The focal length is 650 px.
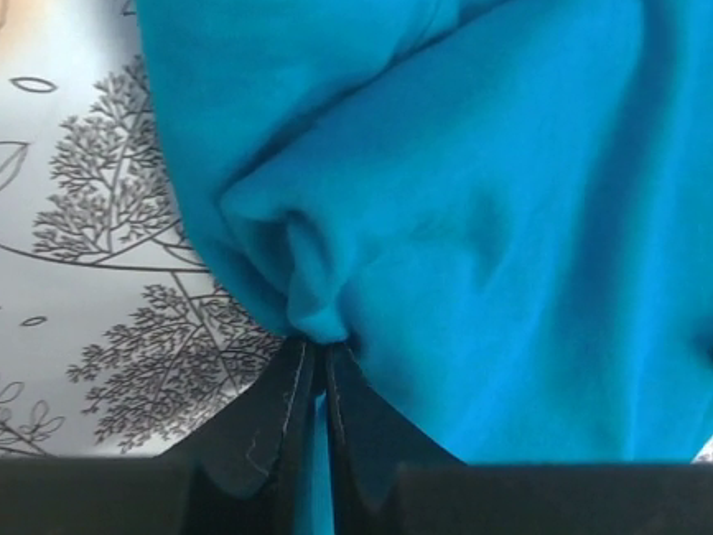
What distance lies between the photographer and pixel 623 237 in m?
0.154

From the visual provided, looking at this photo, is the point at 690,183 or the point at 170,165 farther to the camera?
the point at 690,183

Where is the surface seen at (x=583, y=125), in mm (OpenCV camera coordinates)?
(49, -31, 142)

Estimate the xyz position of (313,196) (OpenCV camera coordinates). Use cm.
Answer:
(-0.7, -1.2, 10.8)

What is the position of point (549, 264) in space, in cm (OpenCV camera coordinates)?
(4.5, -0.1, 15.4)

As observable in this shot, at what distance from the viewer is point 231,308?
135 millimetres

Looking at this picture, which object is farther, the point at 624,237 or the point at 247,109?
the point at 624,237

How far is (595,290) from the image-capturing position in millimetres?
159

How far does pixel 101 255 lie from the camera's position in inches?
4.46

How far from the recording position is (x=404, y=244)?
0.125 metres

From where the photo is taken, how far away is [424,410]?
147 millimetres

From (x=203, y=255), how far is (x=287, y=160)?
0.026m

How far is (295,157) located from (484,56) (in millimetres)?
41

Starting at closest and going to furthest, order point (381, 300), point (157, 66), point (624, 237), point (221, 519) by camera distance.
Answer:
point (221, 519), point (157, 66), point (381, 300), point (624, 237)

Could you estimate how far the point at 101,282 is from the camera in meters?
0.116

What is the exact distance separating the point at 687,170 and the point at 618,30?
1.75 inches

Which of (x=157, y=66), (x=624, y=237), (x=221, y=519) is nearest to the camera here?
(x=221, y=519)

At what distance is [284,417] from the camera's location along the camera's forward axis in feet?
0.302

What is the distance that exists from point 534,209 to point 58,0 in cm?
10.0

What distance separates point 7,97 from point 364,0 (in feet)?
0.193

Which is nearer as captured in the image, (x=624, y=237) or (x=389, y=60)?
(x=389, y=60)

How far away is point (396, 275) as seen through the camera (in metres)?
0.128

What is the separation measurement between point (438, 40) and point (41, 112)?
2.84 inches
